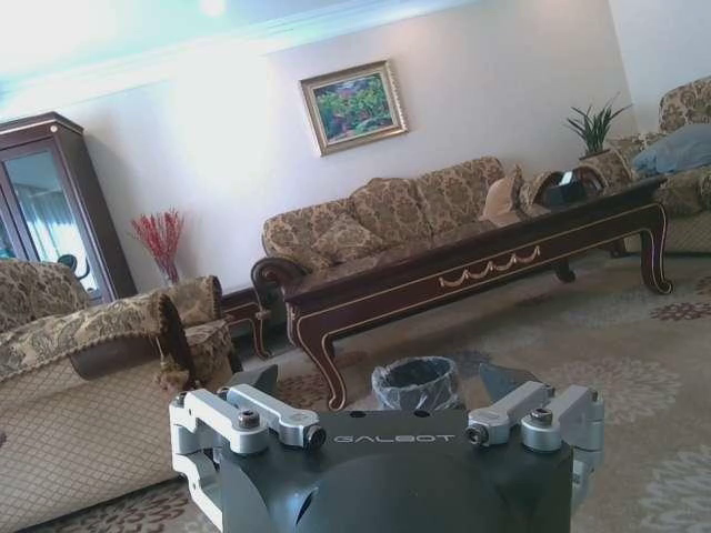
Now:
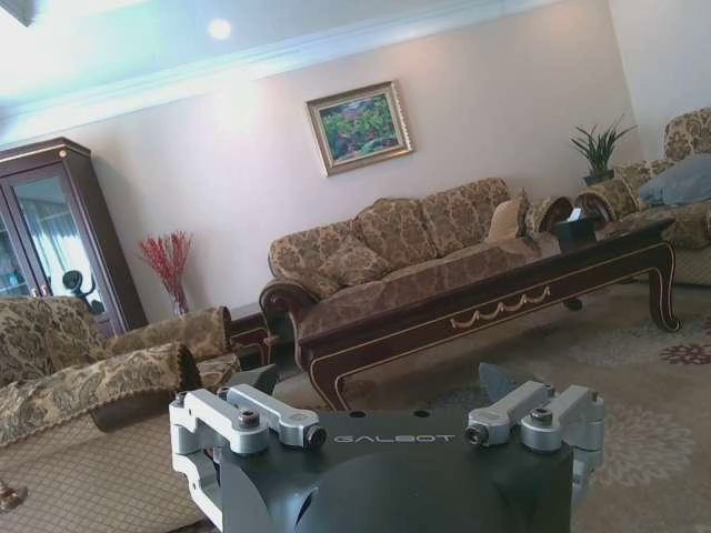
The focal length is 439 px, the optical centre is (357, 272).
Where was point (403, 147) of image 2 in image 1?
[398, 126]
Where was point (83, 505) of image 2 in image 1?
[65, 456]
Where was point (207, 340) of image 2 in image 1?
[195, 307]
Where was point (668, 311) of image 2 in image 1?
[659, 271]
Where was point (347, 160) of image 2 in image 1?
[341, 140]
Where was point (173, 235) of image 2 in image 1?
[166, 214]
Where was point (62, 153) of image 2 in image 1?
[53, 128]
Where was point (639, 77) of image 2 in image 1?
[635, 57]
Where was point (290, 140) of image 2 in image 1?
[284, 119]
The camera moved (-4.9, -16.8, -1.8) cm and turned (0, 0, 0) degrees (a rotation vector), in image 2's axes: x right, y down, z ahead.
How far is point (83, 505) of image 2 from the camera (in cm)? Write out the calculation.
Same point in image 1: (65, 456)
Lens distortion: small
With the camera's turn undone = (65, 456) rotated by (0, 0, 0) degrees = (65, 456)
Disparity in y = 456 - 505 = -49 px
Pixels from centre = 456 - 272 = 184 px
Depth = (focal length * move down - pixels from centre * move ahead) / disparity = (439 * (-16.8) - 184 * (-1.8)) / (-49) = (-7375.2 - (-331.2)) / (-49) = -7044 / (-49) = 143.8 cm
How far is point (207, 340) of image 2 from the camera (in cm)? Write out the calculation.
Same point in image 1: (195, 307)
Lens distortion: small
With the camera's turn undone = (195, 307) rotated by (0, 0, 0) degrees = (195, 307)
Disparity in y = 307 - 340 = -33 px
Pixels from centre = 307 - 272 = 35 px
Depth = (focal length * move down - pixels from centre * move ahead) / disparity = (439 * (-16.8) - 35 * (-1.8)) / (-33) = (-7375.2 - (-63)) / (-33) = -7312.2 / (-33) = 221.6 cm
